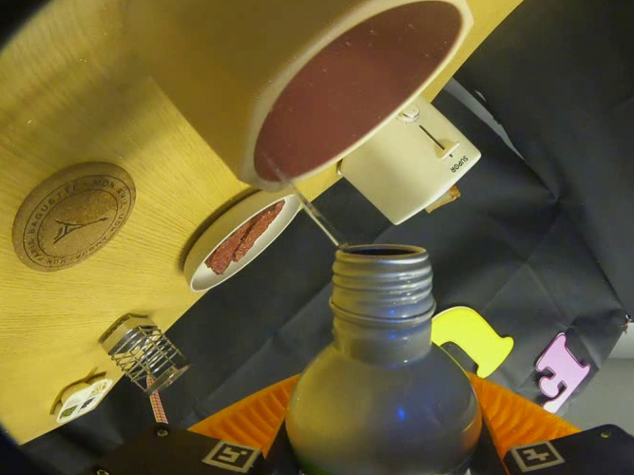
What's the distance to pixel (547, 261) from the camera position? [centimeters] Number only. 78.8
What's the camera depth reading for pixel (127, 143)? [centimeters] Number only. 14.3
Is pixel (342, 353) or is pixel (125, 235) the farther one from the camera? pixel (125, 235)
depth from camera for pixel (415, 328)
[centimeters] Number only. 8.0
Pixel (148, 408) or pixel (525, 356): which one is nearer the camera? pixel (148, 408)
